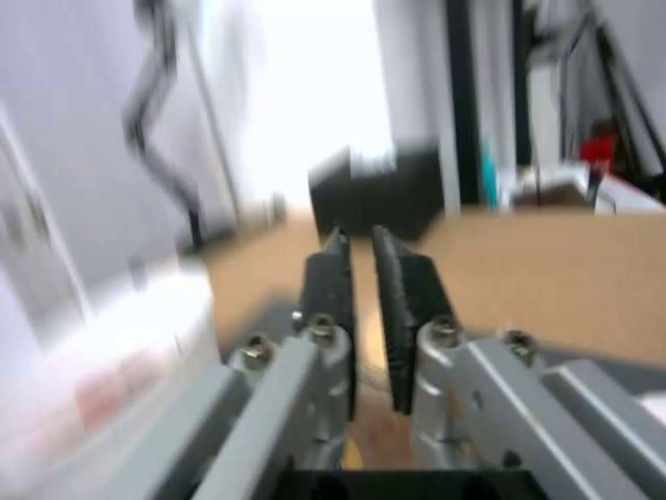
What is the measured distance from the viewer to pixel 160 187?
3.741 feet

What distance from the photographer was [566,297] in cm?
35.4

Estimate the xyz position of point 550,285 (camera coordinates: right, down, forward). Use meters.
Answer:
(0.242, 0.031, 0.377)

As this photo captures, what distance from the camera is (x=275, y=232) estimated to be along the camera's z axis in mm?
789

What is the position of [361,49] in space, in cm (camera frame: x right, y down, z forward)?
(5.0, -26.8, 60.8)

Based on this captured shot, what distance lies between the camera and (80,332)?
15.96 inches

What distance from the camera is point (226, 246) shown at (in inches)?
31.42

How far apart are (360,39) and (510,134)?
0.743 m

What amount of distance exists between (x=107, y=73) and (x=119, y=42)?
81 millimetres

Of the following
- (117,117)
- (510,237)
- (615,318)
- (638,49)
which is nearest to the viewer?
(615,318)

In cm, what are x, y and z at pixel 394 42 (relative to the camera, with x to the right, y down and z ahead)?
(11.3, -28.7, 62.9)

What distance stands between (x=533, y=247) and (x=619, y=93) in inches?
87.60

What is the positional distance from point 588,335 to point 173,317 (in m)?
0.460

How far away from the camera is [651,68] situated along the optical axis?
200.3 cm

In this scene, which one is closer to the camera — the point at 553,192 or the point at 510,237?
the point at 510,237

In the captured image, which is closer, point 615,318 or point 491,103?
point 615,318

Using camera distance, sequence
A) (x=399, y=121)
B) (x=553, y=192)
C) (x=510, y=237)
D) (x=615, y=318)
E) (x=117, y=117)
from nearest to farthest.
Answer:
(x=615, y=318) < (x=510, y=237) < (x=399, y=121) < (x=553, y=192) < (x=117, y=117)

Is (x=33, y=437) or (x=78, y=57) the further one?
(x=78, y=57)

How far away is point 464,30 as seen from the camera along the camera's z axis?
24.34 inches

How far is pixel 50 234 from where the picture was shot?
2.941 ft

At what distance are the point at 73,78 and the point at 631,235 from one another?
1.223m

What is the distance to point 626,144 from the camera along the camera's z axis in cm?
204.9

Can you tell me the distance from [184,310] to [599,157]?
245.3cm
